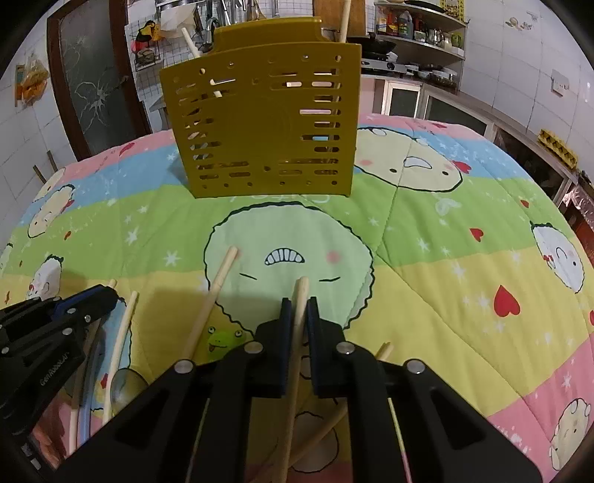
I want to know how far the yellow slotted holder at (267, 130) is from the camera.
around 158 mm
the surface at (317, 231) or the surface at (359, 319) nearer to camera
the surface at (359, 319)
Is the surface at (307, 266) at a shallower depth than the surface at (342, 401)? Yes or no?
no
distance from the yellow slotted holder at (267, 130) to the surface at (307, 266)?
around 105 mm
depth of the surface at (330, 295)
around 131 mm
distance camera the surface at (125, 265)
around 150 mm
